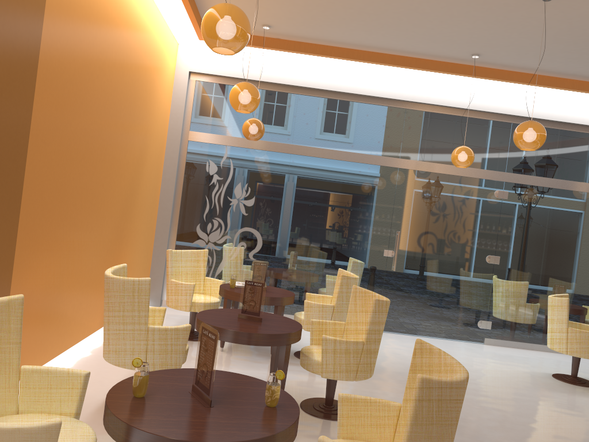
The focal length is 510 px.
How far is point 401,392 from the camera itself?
16.3 ft

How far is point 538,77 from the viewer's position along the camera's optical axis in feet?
23.7

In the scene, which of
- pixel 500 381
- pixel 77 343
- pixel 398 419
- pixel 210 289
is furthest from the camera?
pixel 210 289

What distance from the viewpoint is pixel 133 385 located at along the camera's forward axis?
2.26 meters

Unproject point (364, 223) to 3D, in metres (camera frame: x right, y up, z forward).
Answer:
(1.05, -0.03, 7.70)

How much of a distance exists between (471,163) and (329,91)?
2.34 metres

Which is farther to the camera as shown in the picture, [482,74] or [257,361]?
[482,74]

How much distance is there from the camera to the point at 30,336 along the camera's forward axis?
3.89m

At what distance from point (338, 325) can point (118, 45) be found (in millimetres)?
3417

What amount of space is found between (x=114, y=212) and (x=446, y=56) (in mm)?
4793

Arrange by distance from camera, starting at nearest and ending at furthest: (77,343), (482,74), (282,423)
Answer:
(282,423)
(77,343)
(482,74)

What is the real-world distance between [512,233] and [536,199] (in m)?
0.64

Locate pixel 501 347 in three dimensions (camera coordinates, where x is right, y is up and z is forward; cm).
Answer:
(313, -191, 769)

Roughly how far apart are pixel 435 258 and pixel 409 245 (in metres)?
0.43

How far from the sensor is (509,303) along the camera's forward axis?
778 cm

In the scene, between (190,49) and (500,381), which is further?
(190,49)

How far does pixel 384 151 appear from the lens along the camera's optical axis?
303 inches

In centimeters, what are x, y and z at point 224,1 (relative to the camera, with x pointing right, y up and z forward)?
(-84, 261, 606)

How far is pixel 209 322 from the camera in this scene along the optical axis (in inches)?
154

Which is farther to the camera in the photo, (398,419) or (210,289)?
(210,289)

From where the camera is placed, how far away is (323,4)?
579 centimetres

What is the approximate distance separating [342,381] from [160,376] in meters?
2.86

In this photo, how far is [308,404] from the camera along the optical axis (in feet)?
14.1
